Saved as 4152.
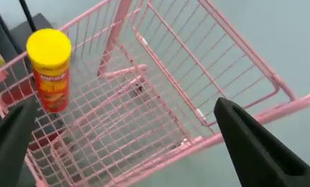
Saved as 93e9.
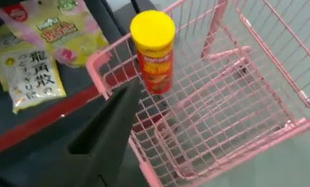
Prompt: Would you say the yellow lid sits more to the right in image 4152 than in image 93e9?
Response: No.

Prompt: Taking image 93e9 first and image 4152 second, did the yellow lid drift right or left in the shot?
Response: Left.

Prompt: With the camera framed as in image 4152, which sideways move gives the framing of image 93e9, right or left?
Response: Left.

